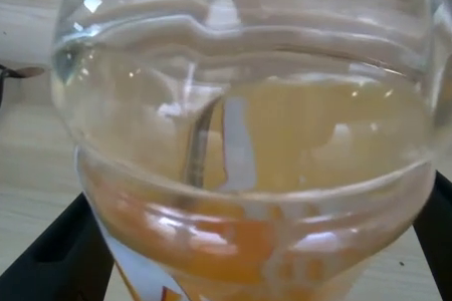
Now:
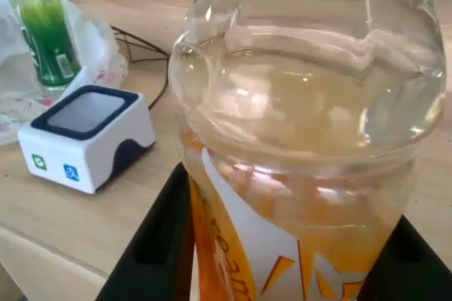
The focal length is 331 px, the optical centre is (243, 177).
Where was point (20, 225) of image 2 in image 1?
out of view
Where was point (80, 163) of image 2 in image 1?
out of view
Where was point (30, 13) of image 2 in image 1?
out of view
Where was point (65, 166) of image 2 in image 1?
out of view
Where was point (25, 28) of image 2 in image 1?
out of view
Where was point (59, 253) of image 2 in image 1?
out of view
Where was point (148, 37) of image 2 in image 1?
out of view
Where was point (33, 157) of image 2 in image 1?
out of view
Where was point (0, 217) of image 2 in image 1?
out of view
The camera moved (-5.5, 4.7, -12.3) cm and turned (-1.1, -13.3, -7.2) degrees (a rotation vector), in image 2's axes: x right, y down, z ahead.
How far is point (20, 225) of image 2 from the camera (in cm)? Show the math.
Same point in image 1: out of view, so can't triangulate
Depth ≈ 31.9 cm
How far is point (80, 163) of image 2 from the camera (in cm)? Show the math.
Same point in image 1: out of view, so can't triangulate
Depth ≈ 31.9 cm
